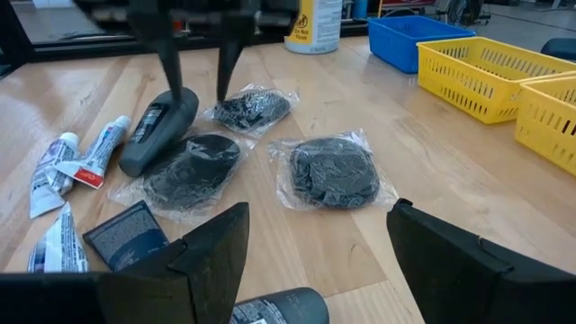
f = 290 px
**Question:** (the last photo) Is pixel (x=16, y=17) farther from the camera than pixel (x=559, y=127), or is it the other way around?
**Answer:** Pixel (x=16, y=17)

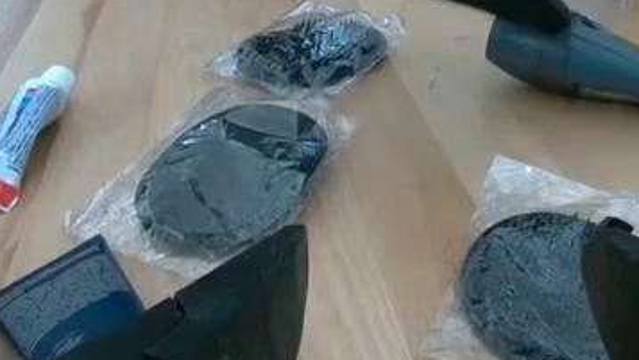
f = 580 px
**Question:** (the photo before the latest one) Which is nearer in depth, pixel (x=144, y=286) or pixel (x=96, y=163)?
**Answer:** Pixel (x=144, y=286)

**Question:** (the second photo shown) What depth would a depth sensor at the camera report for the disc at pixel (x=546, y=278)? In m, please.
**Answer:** Approximately 0.201 m

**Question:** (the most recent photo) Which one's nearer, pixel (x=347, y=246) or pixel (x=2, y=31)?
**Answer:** Pixel (x=347, y=246)

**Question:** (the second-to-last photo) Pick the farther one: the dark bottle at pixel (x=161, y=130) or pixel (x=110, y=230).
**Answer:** The dark bottle at pixel (x=161, y=130)

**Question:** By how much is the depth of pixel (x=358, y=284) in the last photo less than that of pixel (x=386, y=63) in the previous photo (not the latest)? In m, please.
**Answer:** 0.292 m

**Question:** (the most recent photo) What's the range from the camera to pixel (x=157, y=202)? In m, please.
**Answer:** Approximately 0.258 m

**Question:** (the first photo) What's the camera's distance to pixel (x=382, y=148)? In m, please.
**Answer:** Approximately 0.288 m

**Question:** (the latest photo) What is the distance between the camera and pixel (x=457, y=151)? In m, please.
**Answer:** Approximately 0.270 m

